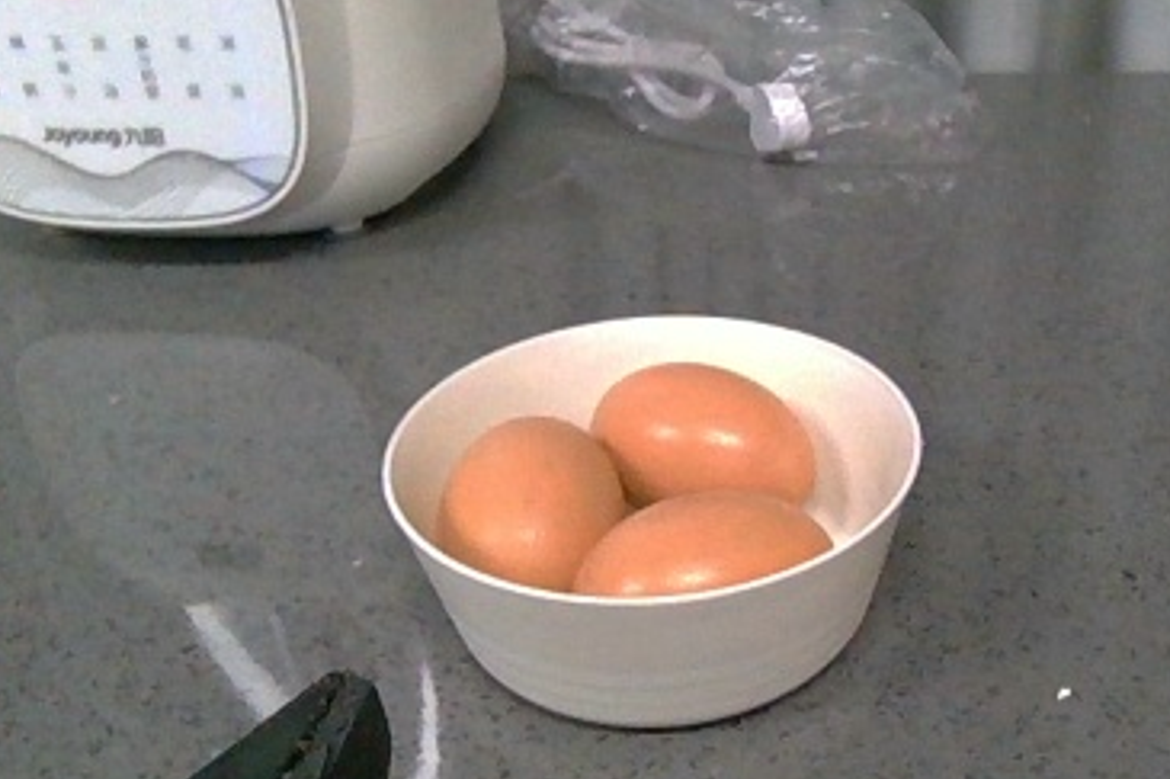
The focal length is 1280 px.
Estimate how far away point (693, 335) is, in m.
0.33
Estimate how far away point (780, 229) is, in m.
0.52
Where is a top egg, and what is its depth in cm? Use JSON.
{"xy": [681, 424], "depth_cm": 30.2}
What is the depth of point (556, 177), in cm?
56.9
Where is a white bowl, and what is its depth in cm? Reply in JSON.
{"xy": [671, 661], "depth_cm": 24.9}
